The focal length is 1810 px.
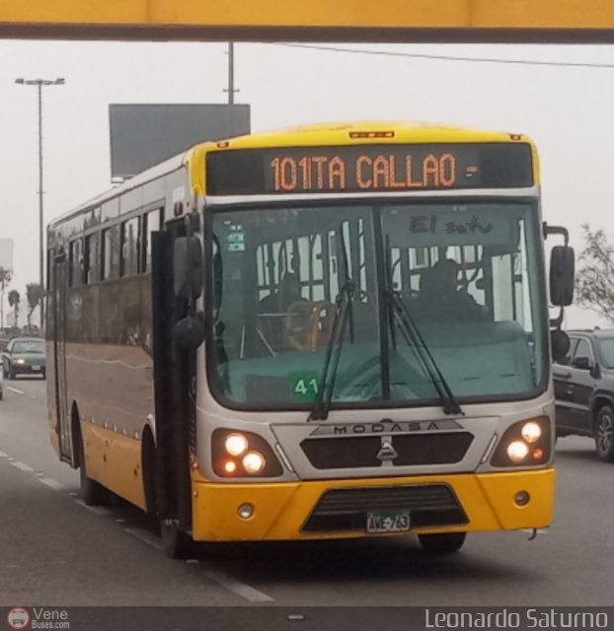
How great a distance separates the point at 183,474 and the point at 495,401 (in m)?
2.13

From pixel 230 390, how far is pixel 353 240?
1269 millimetres

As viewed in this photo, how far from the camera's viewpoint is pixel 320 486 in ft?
37.3

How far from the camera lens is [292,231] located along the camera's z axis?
38.5 feet

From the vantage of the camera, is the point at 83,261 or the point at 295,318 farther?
the point at 83,261

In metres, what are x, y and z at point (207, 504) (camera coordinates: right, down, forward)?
(-0.63, 1.20, 11.48)

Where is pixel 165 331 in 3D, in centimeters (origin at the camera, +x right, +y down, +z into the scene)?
(-99, 11, 1263)

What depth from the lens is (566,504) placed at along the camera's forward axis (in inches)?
686

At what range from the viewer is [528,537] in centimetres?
1440

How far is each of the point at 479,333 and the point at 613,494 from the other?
726 cm

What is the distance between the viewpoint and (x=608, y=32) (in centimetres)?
1642

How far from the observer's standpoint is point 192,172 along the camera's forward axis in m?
11.9

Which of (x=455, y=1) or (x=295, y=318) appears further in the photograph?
(x=455, y=1)

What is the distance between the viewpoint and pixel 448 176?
12.0 metres

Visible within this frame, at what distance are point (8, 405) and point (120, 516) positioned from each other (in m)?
26.8

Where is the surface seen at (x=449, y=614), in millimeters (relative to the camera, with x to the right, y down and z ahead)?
(799, 1677, 10133)

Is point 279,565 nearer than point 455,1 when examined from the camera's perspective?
Yes

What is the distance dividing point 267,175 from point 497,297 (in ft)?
5.59

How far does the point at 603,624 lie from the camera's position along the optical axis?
32.0 ft

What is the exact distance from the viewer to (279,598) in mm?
10984

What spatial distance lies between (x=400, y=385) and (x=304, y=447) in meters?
0.74
